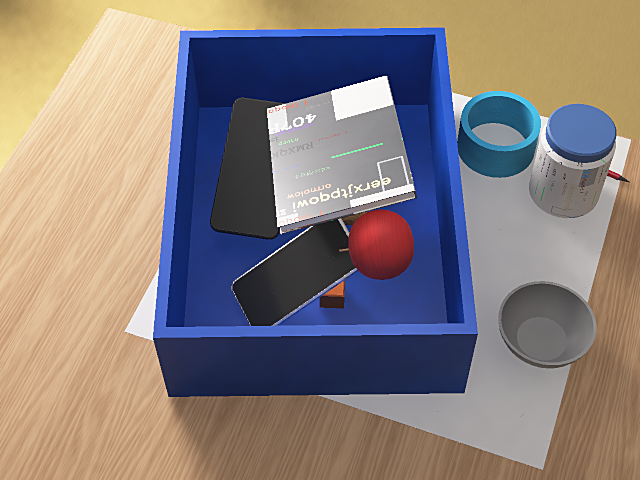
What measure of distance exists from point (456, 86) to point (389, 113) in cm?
150.0

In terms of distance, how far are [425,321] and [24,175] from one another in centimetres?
49.8

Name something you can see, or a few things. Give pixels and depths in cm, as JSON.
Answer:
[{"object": "phone", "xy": [295, 275], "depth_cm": 112.0}]

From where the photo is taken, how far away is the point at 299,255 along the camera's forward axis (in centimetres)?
112.3

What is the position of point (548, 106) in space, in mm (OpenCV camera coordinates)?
(540, -316, 2557)

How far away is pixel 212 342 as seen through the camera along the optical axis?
1.005 m

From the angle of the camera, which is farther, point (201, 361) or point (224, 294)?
point (224, 294)

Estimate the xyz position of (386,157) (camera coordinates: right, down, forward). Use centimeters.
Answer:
(6.7, -8.3, 108.5)

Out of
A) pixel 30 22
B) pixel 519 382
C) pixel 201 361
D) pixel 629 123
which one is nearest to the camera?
pixel 201 361

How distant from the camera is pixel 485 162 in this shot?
4.061 ft

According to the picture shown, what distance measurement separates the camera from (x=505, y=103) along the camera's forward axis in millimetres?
1272

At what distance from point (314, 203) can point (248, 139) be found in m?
0.175

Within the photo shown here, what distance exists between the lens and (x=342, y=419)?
1.080m

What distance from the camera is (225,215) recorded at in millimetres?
1177

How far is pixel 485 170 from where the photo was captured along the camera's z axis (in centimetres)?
124.9

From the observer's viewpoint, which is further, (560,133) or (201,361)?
(560,133)

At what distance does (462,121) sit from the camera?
1.241 meters

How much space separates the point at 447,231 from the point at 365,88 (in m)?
0.185
